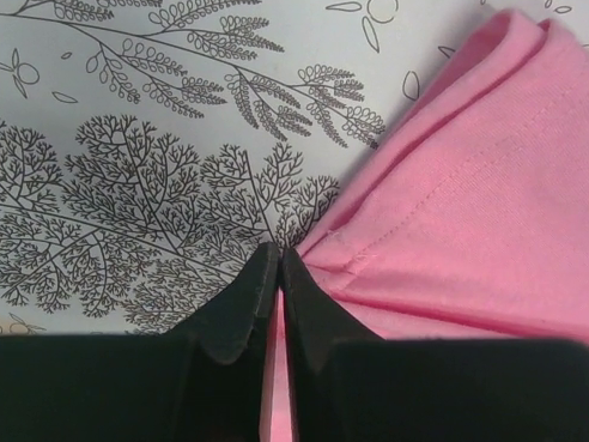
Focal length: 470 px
What's the 3D distance pixel (274, 222) to pixel (508, 301)?
[A] 0.06 m
[B] 0.14 m
[C] 0.04 m
[D] 0.09 m
=> [D]
How far is pixel (508, 301) from me, looking through this camera?
[A] 0.25 m
[B] 0.18 m
=> [B]
Identify the one closer to the camera: pixel (395, 20) or pixel (232, 382).
[A] pixel (395, 20)
[B] pixel (232, 382)
=> [B]
I need to know which of pixel (447, 247) and pixel (165, 71) is farther from the camera.
[A] pixel (165, 71)
[B] pixel (447, 247)
=> [B]
Quick one: depth of pixel (517, 180)?
[A] 0.71 m
[B] 0.32 m
[C] 0.15 m
[D] 0.07 m
=> [C]
how far away is pixel (274, 222) from the camera in this shot
[A] 0.04 m
[B] 0.30 m
[C] 0.15 m
[D] 0.08 m
=> [C]
How far would I have to move to get from pixel (232, 382) to pixel (447, 247) in a straight line?
[A] 0.21 m
[B] 0.13 m
[C] 0.35 m
=> [B]
Give the 3D distance separating pixel (395, 20) and pixel (517, 180).
[A] 0.03 m
[B] 0.06 m
[C] 0.12 m
=> [B]
